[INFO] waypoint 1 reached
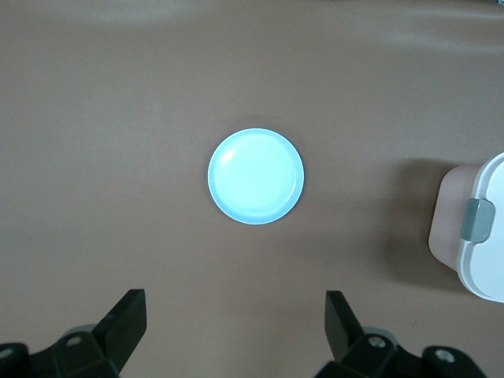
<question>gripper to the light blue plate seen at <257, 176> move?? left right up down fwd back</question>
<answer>About 0.6 inches to the right, 2.1 inches up and 17.6 inches forward.</answer>
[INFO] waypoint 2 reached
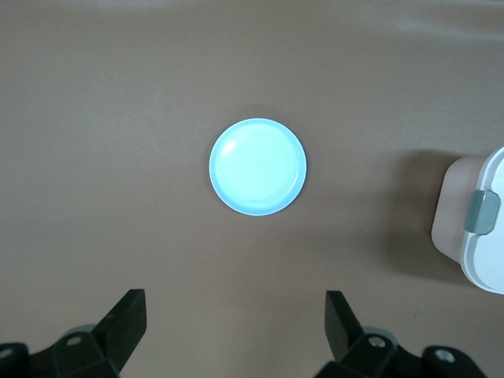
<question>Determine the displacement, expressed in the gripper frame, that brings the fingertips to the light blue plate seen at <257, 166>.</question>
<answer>Move the gripper 0.6 inches to the right, 2.9 inches up and 17.3 inches forward.</answer>
